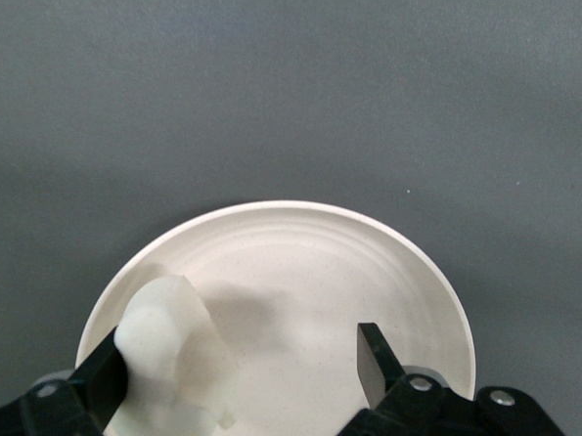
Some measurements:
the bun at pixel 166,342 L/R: Left.
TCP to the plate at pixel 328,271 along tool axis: 3.4 cm.
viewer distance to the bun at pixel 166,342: 13.3 cm.
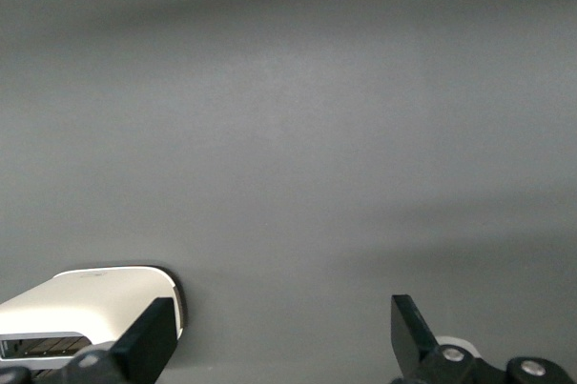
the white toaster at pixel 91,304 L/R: Left.
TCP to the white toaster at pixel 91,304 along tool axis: 28.0 cm.
